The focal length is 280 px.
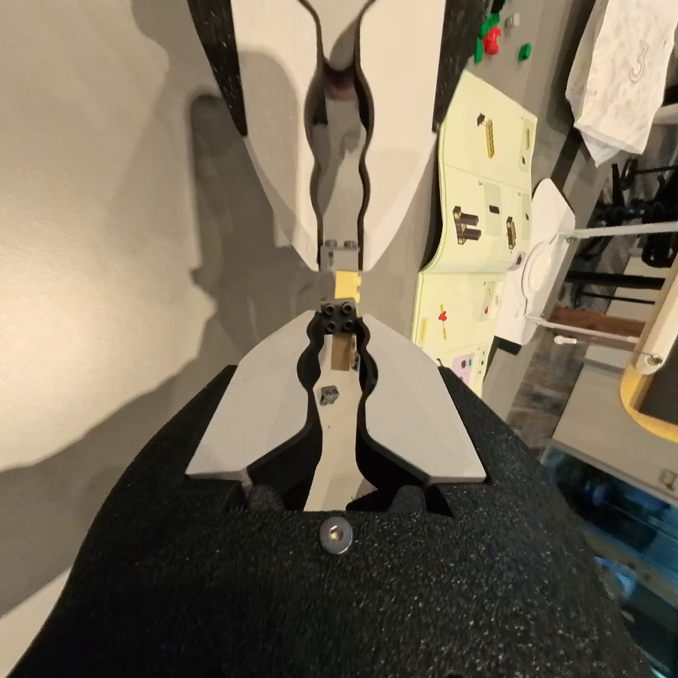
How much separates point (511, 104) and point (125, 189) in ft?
1.266

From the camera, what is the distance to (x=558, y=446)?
3108mm

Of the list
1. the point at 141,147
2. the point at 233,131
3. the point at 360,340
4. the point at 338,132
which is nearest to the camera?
the point at 360,340

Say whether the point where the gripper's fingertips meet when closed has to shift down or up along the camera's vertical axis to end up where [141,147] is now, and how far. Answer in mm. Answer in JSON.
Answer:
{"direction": "up", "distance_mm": 96}

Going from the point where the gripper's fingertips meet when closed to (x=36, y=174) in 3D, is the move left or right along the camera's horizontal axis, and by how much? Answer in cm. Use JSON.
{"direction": "left", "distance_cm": 14.7}

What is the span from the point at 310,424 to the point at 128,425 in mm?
181

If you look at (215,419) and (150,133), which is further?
(150,133)

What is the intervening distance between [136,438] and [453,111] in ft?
1.254

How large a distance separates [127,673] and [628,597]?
4897 mm

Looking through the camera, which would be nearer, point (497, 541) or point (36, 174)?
point (497, 541)

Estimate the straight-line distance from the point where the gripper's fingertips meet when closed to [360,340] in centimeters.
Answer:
2.4

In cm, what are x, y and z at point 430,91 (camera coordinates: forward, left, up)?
(9.7, -3.1, 8.5)

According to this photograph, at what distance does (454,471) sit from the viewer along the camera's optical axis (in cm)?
6.4

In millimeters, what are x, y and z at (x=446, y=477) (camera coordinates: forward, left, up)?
(62, -24, -30)

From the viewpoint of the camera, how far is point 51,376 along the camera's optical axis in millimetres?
162

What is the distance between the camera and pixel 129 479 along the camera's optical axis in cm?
6.2

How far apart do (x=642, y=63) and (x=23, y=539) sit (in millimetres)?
750

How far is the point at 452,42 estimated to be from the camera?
0.302 feet

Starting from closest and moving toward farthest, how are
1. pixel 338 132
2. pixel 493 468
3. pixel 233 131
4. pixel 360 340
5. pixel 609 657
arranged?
pixel 609 657 < pixel 493 468 < pixel 360 340 < pixel 233 131 < pixel 338 132

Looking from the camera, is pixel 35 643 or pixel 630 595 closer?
pixel 35 643

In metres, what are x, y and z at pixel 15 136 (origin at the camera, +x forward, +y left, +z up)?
(0.132, 0.150, 0.094)

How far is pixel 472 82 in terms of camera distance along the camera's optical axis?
274 mm

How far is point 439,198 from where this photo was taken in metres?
0.294

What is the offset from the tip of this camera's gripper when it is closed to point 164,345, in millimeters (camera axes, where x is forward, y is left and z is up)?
(46, 116, -14)

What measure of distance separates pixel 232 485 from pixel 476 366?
43.1 centimetres

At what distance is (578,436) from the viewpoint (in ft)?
9.986

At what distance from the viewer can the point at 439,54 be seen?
9.4 cm
